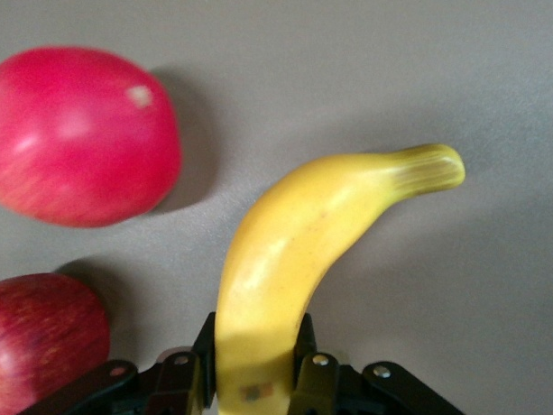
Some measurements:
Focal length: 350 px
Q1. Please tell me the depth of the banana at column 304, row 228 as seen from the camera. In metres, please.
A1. 0.120 metres

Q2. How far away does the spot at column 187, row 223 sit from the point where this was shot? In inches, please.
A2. 7.3 inches

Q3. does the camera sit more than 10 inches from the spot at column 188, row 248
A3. no

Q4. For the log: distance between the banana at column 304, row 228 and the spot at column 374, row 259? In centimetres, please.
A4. 6.6 centimetres

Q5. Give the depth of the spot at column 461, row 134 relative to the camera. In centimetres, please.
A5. 16.1 centimetres

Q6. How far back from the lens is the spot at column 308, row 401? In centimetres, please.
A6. 8.9 centimetres

